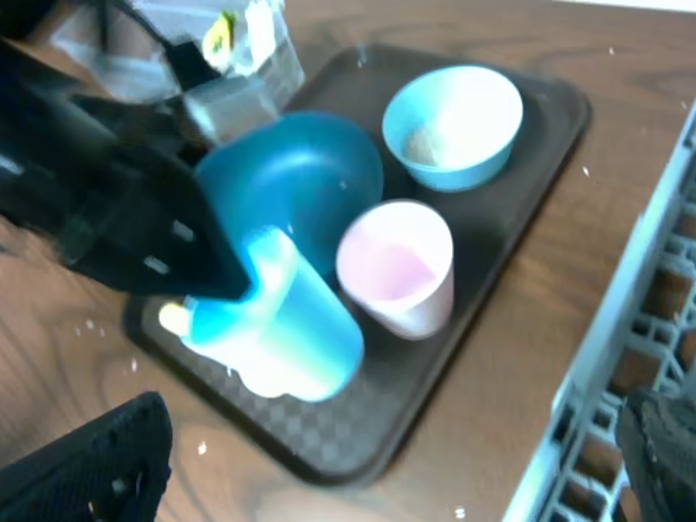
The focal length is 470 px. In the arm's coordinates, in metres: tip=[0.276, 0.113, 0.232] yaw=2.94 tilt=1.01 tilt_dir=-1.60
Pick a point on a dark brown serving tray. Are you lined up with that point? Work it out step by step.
Dark brown serving tray: pixel (334, 440)
Where the gripper would land if lowered straight down: (488, 514)
Error right in the image: about -0.104 m
Error up in the image: about 0.048 m
Image right, in the arm's axes = (cos(yaw), sin(yaw)) = (cos(2.94), sin(2.94)) = (-0.980, 0.200)
Image up, in the arm's axes = (-sin(yaw), cos(yaw)) = (-0.200, -0.980)
Move = error right * image right + error up * image up = -0.104 * (-0.980, 0.200) + 0.048 * (-0.200, -0.980) = (0.092, -0.068) m
Goal = tip + move = (0.276, 0.113) + (0.092, -0.068) = (0.368, 0.045) m
Length of the move = sqrt(0.092^2 + (-0.068)^2) = 0.114 m
Lined up (within 0.02 m)? 0.114 >= 0.02, so no
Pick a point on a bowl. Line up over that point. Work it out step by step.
Bowl: pixel (453, 116)
Where the gripper would land if lowered straight down: (488, 514)
Error right in the image: about 0.006 m, ignoring height (the point only appears left of the landing spot because of the viewpoint)
Error up in the image: about 0.331 m
Image right, in the arm's axes = (cos(yaw), sin(yaw)) = (cos(2.94), sin(2.94)) = (-0.980, 0.200)
Image up, in the arm's axes = (-sin(yaw), cos(yaw)) = (-0.200, -0.980)
Move = error right * image right + error up * image up = 0.006 * (-0.980, 0.200) + 0.331 * (-0.200, -0.980) = (-0.072, -0.323) m
Goal = tip + move = (0.276, 0.113) + (-0.072, -0.323) = (0.204, -0.210) m
Length of the move = sqrt((-0.072)^2 + (-0.323)^2) = 0.331 m
Lined up to begin with (within 0.02 m)? 0.331 >= 0.02, so no
